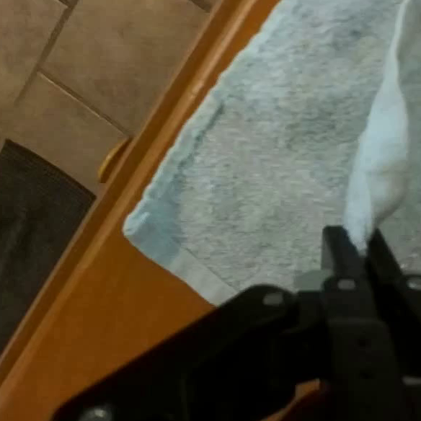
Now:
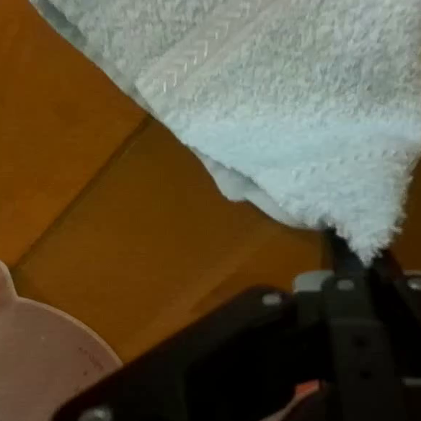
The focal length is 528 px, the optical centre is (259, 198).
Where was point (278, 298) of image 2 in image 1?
on the gripper
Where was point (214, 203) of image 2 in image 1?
hidden
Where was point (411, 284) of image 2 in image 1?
on the gripper
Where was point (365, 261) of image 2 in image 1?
on the gripper
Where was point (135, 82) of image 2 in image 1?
hidden
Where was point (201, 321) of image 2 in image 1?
on the gripper
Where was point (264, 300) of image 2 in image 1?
on the gripper
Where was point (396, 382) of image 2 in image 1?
on the gripper
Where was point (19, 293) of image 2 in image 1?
out of view
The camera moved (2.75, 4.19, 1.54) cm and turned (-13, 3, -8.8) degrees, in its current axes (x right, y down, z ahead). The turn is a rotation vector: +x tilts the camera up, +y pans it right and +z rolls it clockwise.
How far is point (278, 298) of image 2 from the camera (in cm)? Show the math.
Match in image 1: it moves with the camera, so can't triangulate
Depth by eye ≈ 12.0 cm
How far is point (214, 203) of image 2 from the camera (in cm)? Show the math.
Match in image 1: hidden, so can't triangulate
Depth by eye ≈ 25.3 cm
